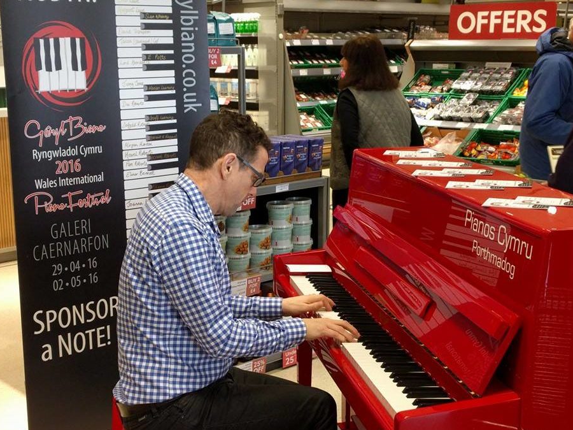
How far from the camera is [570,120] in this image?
412cm

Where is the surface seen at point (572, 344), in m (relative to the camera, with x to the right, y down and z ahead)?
(0.68, 0.31, 1.65)

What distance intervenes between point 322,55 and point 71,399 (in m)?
6.58

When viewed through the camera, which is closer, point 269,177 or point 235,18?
point 269,177

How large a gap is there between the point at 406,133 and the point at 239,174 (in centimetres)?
234

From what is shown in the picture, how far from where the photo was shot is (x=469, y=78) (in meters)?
6.02

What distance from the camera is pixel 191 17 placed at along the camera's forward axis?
3.11 meters

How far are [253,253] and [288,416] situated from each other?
5.38 ft

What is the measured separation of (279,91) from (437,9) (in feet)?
10.1

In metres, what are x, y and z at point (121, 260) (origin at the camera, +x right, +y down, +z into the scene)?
(-0.74, 0.21, 3.11)

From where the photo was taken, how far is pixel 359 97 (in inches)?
159

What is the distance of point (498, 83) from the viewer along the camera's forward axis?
5.74m

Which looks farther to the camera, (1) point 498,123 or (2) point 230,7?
(2) point 230,7

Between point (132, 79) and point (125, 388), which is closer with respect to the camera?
point (125, 388)

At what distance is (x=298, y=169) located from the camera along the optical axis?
12.6 ft

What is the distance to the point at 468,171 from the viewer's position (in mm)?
2420

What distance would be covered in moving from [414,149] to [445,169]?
501 millimetres

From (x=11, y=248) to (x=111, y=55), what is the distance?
3.60 meters

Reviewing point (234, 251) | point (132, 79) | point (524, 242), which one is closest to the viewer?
point (524, 242)

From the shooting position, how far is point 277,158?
145 inches

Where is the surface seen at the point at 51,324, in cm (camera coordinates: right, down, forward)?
(-99, 46, 289)

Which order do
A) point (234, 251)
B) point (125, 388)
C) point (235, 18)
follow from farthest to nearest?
point (235, 18)
point (234, 251)
point (125, 388)

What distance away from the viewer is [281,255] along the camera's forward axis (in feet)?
9.58
